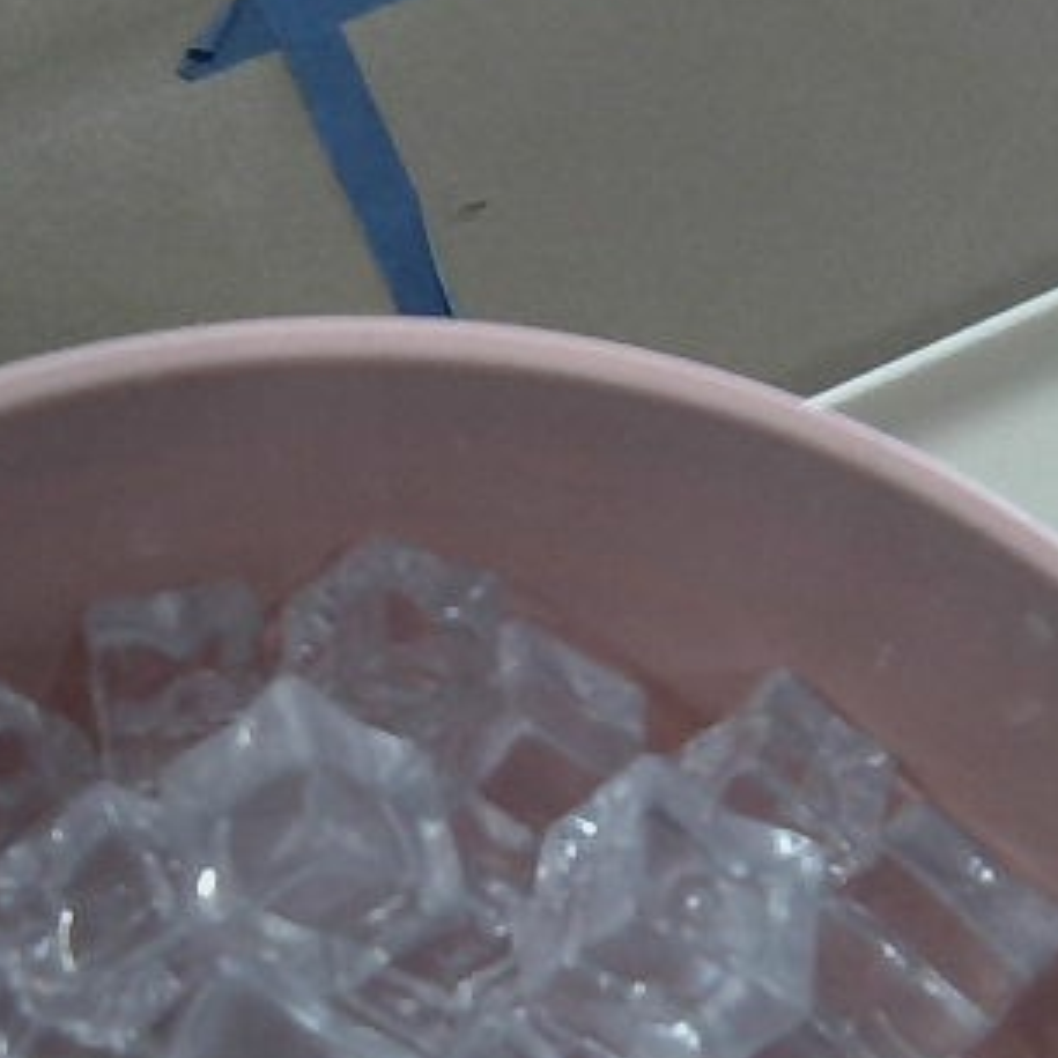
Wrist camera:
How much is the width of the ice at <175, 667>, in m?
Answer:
0.018
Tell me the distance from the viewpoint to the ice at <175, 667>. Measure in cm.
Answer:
17.1
